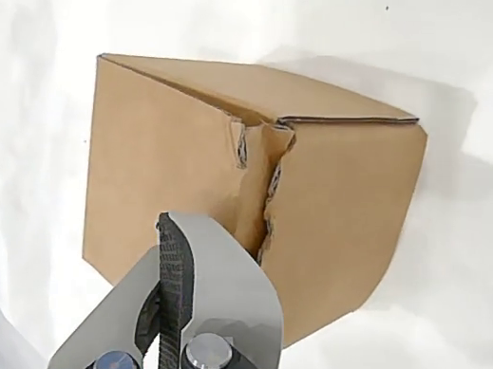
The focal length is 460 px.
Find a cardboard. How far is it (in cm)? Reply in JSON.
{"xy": [307, 170], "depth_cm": 12.6}
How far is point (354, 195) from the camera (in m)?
0.145
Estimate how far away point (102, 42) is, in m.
0.294
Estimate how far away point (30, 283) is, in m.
0.485
